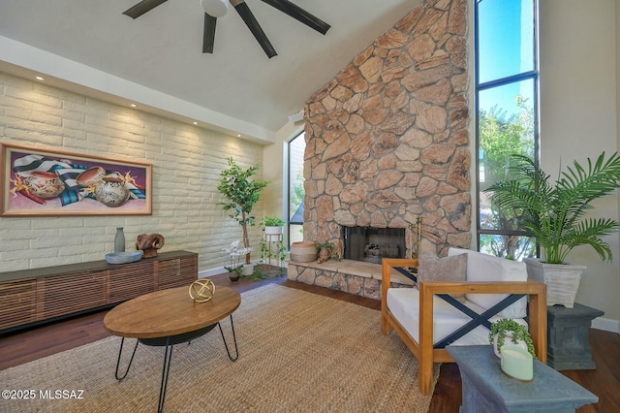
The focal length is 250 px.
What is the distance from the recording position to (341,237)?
13.4ft

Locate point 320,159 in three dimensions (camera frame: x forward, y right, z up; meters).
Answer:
(4.32, 0.18, 0.83)

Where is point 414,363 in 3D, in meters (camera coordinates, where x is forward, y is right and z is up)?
(1.85, 0.78, -1.18)

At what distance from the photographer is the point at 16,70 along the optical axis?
8.19ft

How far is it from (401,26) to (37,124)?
187 inches

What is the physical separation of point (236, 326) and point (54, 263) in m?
2.34

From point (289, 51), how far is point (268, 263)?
376cm

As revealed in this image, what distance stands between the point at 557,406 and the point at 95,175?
14.5 feet

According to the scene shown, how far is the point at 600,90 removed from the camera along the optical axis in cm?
236

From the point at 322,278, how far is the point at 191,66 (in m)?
3.48

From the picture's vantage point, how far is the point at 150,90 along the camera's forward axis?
3365mm

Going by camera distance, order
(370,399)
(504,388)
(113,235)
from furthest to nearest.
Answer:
(113,235) → (370,399) → (504,388)

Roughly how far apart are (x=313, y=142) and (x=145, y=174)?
269cm

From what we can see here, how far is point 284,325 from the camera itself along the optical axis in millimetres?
2447

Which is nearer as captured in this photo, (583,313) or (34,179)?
(583,313)

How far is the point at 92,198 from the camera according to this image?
311 centimetres

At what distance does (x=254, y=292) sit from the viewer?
3.41 meters

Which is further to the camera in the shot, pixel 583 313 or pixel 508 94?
pixel 508 94

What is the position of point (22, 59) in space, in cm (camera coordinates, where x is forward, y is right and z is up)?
(244, -285, 145)

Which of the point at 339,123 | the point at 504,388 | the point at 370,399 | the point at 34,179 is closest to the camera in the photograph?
the point at 504,388

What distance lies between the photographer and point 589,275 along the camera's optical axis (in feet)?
7.89

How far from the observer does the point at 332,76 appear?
13.8 feet

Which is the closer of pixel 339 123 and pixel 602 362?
pixel 602 362
